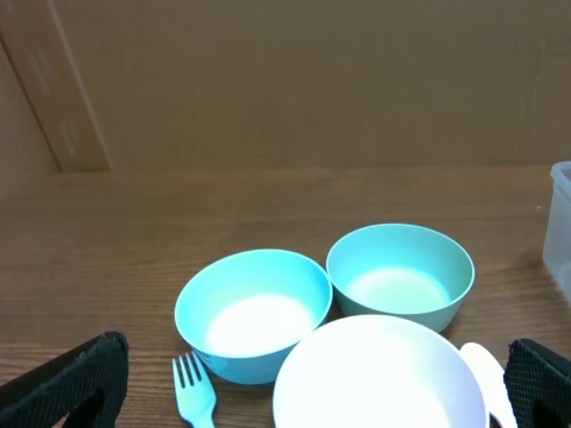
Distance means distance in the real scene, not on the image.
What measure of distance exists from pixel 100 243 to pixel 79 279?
7.2cm

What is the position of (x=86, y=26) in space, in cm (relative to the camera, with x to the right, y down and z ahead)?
(-28.1, -26.6, 57.3)

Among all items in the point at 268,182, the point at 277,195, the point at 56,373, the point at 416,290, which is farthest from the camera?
the point at 268,182

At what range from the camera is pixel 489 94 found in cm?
51.9

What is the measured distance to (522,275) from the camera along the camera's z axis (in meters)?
0.347

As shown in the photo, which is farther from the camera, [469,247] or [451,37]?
[451,37]

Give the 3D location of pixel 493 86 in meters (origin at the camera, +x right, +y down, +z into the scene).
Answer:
(0.290, -0.179, 0.513)

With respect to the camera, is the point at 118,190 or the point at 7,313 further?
the point at 118,190

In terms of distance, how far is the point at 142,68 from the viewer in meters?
0.589

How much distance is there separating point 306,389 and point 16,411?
0.206m

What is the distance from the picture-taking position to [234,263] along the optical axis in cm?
34.7

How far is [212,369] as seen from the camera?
0.278m

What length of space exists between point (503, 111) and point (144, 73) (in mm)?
529

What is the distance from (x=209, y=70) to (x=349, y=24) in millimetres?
209

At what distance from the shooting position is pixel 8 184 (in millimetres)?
648

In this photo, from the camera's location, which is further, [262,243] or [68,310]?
[262,243]

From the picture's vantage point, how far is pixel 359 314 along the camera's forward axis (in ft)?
0.934

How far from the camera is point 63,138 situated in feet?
2.218

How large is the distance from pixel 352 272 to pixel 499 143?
1.167 ft

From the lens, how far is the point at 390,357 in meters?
0.262

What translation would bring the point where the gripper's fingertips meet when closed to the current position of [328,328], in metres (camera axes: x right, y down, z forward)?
(0.022, 0.044, 0.165)

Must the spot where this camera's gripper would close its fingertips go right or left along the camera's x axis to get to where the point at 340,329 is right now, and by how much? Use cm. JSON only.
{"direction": "right", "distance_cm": 3.0}

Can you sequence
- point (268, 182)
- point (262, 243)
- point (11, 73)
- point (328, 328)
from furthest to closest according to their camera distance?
point (11, 73) > point (268, 182) > point (262, 243) > point (328, 328)

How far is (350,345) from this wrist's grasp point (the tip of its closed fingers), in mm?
183

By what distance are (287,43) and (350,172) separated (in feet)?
0.676

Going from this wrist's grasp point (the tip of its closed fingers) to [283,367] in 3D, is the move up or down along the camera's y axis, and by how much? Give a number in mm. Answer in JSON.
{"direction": "down", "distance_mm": 60}

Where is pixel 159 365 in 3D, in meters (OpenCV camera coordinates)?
(-0.098, 0.119, 0.312)
